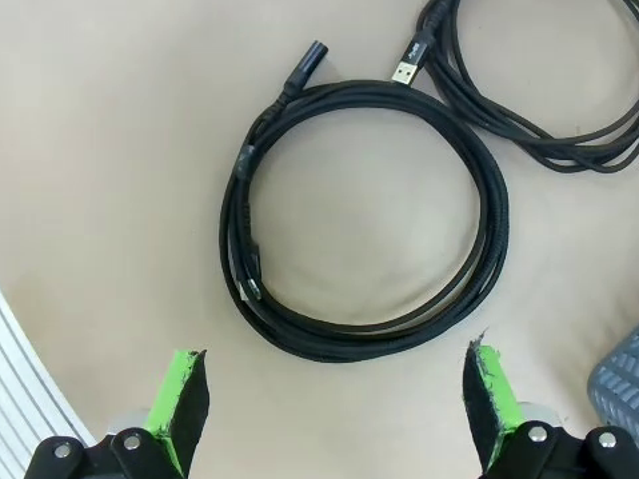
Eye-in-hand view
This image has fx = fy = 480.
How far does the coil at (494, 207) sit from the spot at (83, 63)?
293 mm

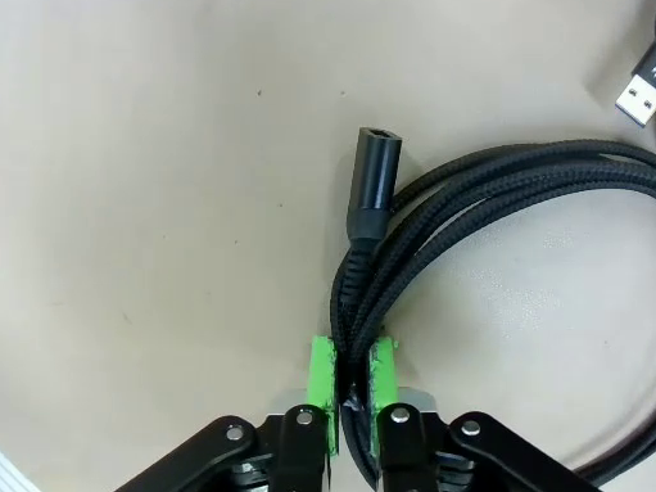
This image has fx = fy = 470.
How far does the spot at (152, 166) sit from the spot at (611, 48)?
163 mm

